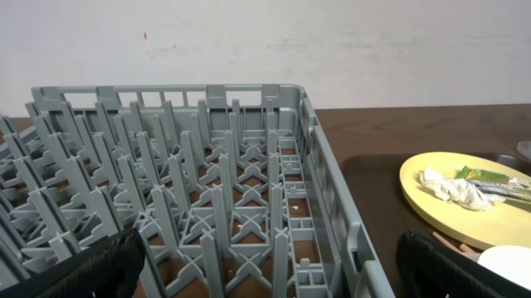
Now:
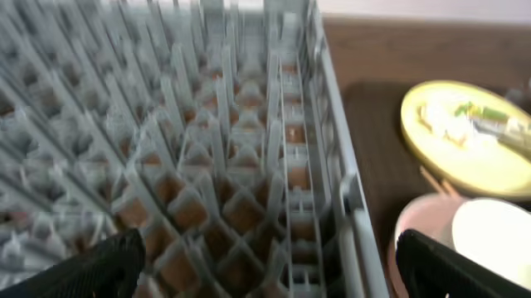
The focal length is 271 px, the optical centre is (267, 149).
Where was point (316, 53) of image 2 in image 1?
[310, 131]
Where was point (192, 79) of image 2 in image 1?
[198, 165]
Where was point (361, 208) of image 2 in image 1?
[372, 259]
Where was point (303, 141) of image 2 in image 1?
[307, 215]
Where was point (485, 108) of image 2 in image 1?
[483, 171]
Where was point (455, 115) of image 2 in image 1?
[455, 179]
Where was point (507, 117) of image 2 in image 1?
[507, 177]
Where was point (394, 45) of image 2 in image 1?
[382, 127]
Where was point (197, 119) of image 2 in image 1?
[201, 197]
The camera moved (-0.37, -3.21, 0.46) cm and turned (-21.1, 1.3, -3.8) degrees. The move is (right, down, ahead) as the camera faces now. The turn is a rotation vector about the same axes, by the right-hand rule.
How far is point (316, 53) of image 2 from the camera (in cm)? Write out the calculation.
In image 1: (310, 131)
Lens distortion: small
Corrected for the turn = (310, 131) rotated by (21.1, -1.3, 3.8) degrees = (312, 27)
Parallax in y = 27 - 53 = -26 px
Pixels from centre = 27 - 149 = -122 px
Depth = (focal length * move down - pixels from centre * move ahead) / parallax = (271 * (-3.21) - (-122) * 0.46) / (-26) = (-869.91 - (-56.12)) / (-26) = -813.79 / (-26) = 31.3 cm
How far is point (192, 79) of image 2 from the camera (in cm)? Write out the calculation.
In image 1: (198, 165)
Lens distortion: small
Corrected for the turn = (198, 165) rotated by (21.1, -1.3, 3.8) degrees = (190, 57)
Parallax in y = 57 - 79 = -22 px
Pixels from centre = 57 - 149 = -92 px
Depth = (focal length * move down - pixels from centre * move ahead) / parallax = (271 * (-3.21) - (-92) * 0.46) / (-22) = (-869.91 - (-42.32)) / (-22) = -827.59 / (-22) = 37.6 cm
